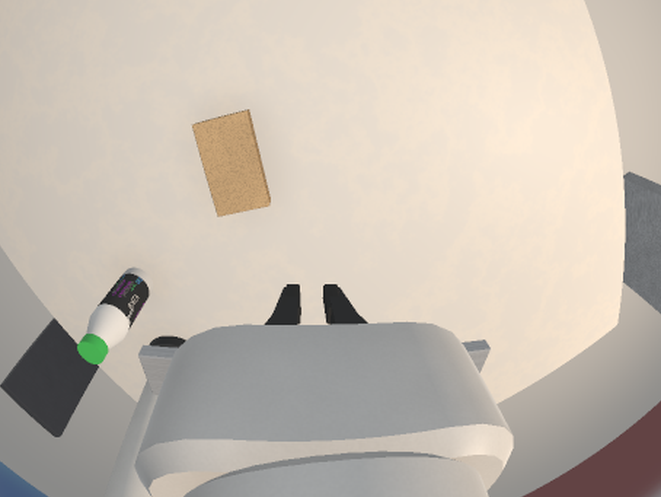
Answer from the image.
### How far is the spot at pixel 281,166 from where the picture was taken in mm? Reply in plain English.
By my estimate, the spot at pixel 281,166 is 340 millimetres from the camera.

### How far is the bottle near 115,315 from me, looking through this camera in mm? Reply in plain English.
By my estimate, the bottle near 115,315 is 295 millimetres from the camera.

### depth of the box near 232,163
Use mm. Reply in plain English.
The z-distance from the camera to the box near 232,163 is 310 millimetres.

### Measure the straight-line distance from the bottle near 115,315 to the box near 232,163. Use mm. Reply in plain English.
The estimated distance from the box near 232,163 to the bottle near 115,315 is 196 millimetres.

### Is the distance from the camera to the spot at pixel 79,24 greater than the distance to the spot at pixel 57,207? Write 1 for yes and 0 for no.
0

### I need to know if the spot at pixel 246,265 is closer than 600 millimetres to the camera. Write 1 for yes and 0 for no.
1

